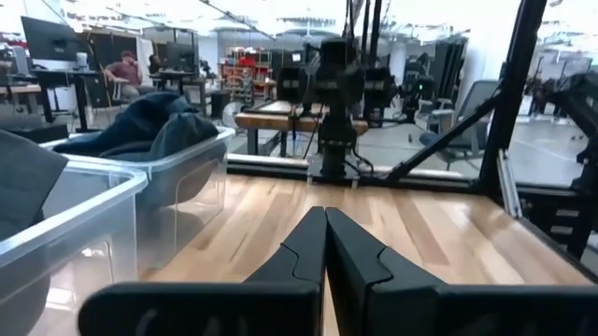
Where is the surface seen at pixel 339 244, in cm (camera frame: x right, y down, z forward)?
(1.0, 2.0, 8.1)

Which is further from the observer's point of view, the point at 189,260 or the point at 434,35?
the point at 434,35

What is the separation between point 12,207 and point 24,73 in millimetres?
4089

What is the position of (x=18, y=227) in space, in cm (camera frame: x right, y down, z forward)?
(-24.4, 4.9, 25.7)

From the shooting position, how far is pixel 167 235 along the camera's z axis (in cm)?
41.3

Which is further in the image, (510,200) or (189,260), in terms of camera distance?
(510,200)

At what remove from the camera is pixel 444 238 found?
538mm

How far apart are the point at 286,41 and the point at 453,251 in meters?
4.55

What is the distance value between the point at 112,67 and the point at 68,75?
2.328 feet

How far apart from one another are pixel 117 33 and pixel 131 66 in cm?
47.2

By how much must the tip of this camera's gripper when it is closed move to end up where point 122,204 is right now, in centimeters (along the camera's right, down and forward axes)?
(-18.2, 1.4, 18.0)

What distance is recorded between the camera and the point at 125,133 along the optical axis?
0.45m

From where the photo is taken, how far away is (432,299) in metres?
0.04

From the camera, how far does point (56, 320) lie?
9.68 inches

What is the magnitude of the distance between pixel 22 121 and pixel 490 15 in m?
5.11

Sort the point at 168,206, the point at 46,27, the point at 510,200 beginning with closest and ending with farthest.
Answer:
the point at 168,206 → the point at 510,200 → the point at 46,27

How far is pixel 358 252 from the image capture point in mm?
72

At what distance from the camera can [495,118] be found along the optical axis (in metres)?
0.69

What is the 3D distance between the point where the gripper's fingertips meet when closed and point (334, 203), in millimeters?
560

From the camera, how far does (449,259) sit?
1.553 ft

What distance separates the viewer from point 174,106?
18.52 inches

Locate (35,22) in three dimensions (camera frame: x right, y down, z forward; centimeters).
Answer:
(-290.9, -162.0, 327.5)

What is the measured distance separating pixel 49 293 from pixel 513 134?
2.968 ft

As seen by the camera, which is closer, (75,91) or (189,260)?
(189,260)

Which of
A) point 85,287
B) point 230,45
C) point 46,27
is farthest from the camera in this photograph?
point 230,45

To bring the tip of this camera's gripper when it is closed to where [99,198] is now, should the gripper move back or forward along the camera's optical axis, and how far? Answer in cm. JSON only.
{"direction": "forward", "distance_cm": 14.6}

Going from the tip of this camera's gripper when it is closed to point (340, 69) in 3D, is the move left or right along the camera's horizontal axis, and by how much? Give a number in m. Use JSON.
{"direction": "right", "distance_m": 0.059}
